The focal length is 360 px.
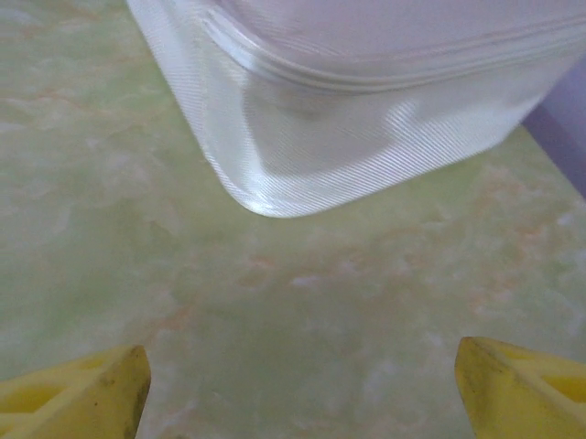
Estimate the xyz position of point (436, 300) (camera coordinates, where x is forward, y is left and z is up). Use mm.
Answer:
(184, -73, -42)

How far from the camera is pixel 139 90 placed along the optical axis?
21.9 cm

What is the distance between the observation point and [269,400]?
146mm

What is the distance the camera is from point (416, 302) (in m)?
0.181

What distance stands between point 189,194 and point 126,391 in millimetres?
119

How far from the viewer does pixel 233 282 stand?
0.169 metres

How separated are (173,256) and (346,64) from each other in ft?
0.375

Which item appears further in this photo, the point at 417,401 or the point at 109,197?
the point at 109,197

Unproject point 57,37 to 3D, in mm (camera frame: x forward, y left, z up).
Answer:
(229, 155, 119)

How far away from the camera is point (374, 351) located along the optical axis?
16.4 centimetres

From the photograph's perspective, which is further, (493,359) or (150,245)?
(150,245)

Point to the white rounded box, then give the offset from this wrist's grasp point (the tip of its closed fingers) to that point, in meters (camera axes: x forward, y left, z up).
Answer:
(366, 82), offset (0.030, -0.023, 0.084)

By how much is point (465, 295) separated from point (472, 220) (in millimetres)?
51

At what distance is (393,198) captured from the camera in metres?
0.213

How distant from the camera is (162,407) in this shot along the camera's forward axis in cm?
13.8

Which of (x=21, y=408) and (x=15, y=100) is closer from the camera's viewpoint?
(x=21, y=408)

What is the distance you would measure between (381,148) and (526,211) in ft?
0.419

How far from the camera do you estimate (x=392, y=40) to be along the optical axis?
127mm
